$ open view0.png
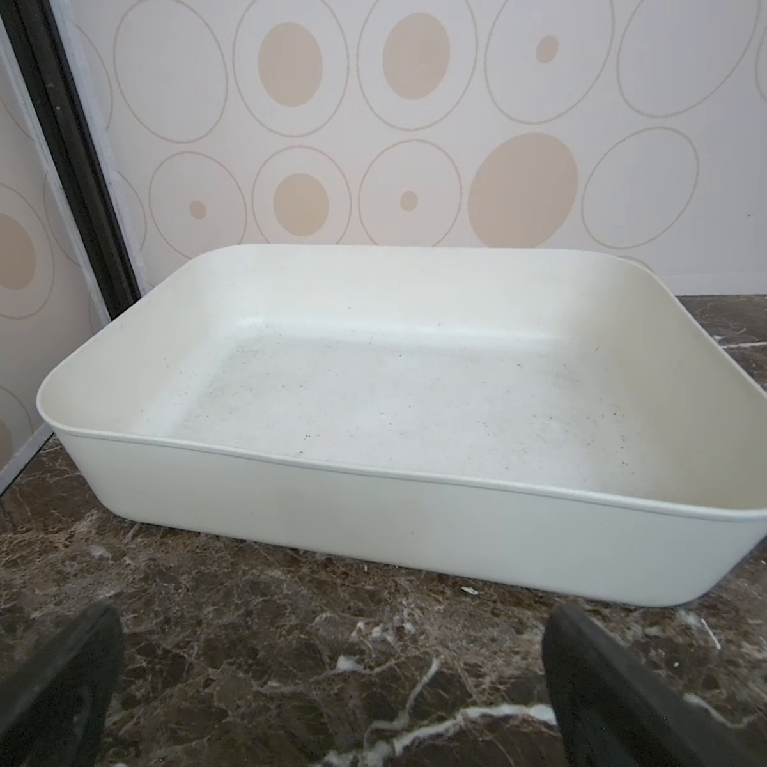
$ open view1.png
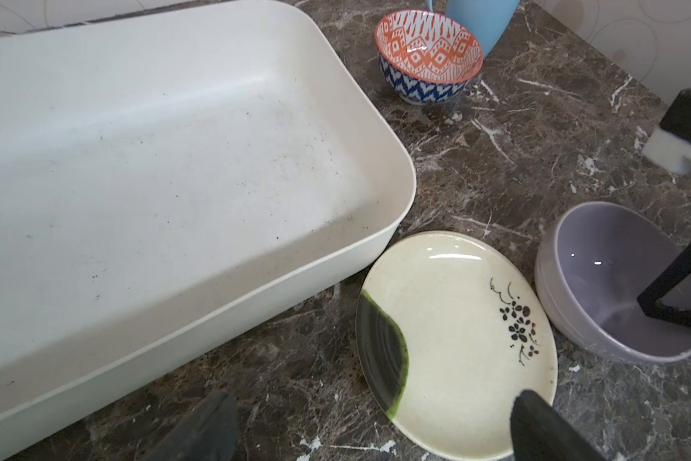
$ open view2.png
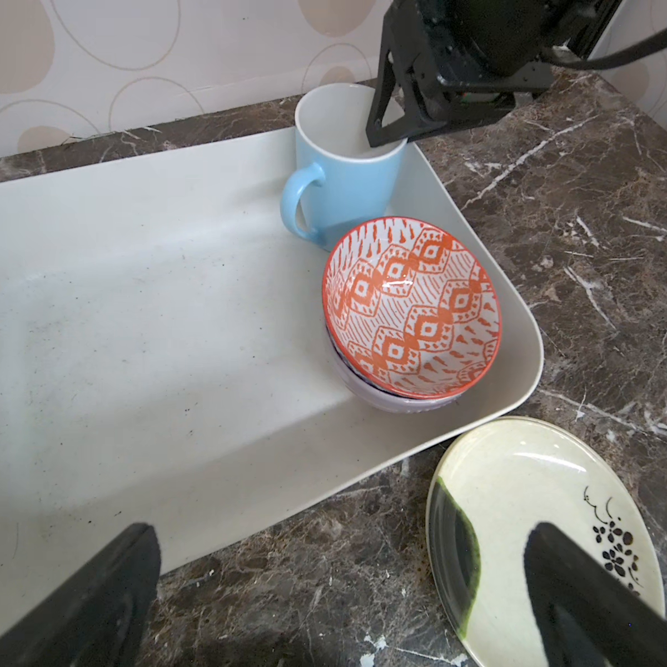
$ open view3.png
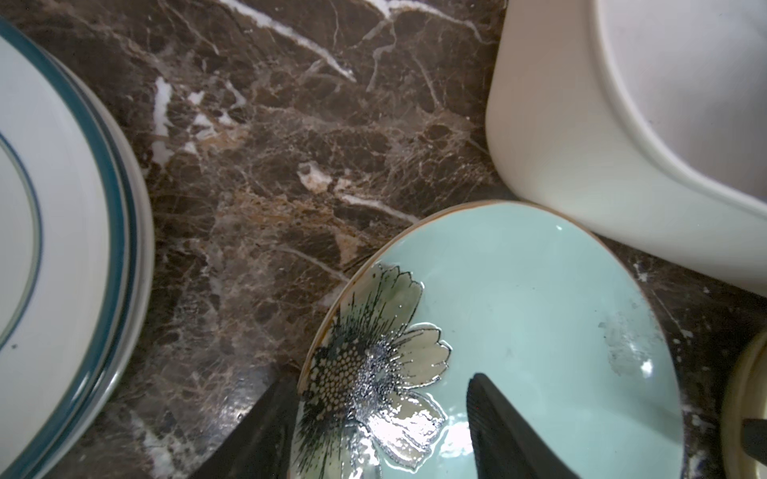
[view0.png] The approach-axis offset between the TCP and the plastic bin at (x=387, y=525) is 86 millimetres.
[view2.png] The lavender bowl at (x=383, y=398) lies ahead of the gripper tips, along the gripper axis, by 121 millimetres.
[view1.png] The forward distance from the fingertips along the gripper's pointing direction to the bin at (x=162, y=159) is 231 millimetres.
